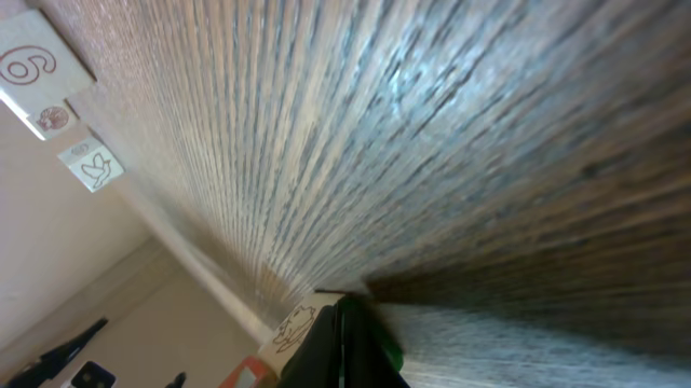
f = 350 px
Input: How far is point column 419, row 98 from where the picture was taken, in inches? Answer in JSON.
Output: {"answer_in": 1.6}
Input: Q: distance between point column 75, row 219 and point column 63, row 320, in inches? Answer in JSON.
Output: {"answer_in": 13.3}
Input: What distance is there between point column 363, row 282 and point column 419, row 98, in inches? Answer in JSON.
Output: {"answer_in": 2.5}
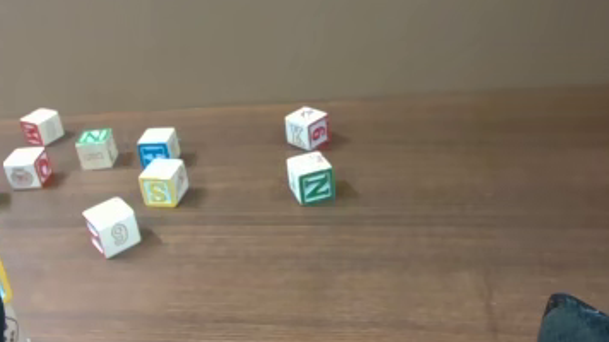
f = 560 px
Input: How far is point column 411, row 23 from where the picture was taken, in inches? Answer in JSON.
Output: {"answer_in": 23.2}
Input: Q: distance between point column 603, row 123 and point column 411, row 23, in inches? Answer in JSON.
Output: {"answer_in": 8.2}
Input: What distance is there between point column 185, row 79 and point column 527, row 77, in inches? Answer in JSON.
Output: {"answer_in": 15.2}
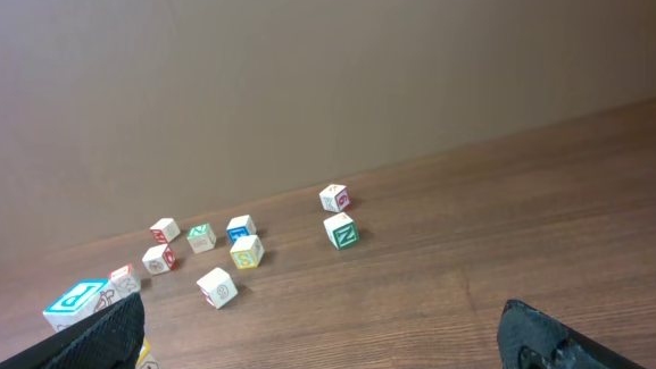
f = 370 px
Input: How far is point column 353, row 114 from where the picture was taken, in inches? Answer in JSON.
Output: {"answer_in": 23.7}
Input: Q: distance between point column 9, row 250 and point column 653, row 152, in inches? Answer in JSON.
Output: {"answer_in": 43.1}
Input: What distance is there between point column 501, row 87 and point column 353, row 114, in inches? Answer in JSON.
Output: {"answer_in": 9.3}
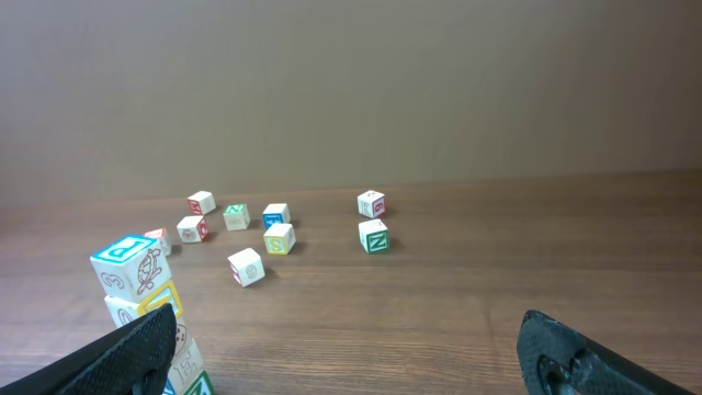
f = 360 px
Input: How far is point column 194, row 351 from where the picture was taken, in inches? Answer in JSON.
Output: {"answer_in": 10.5}
Input: Q: distance between point column 187, row 248 and point column 511, row 157, in inches? Answer in JSON.
Output: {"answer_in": 21.0}
Input: What distance is there between point column 453, row 80 and point column 194, row 351, in inches? Answer in JSON.
Output: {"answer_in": 19.7}
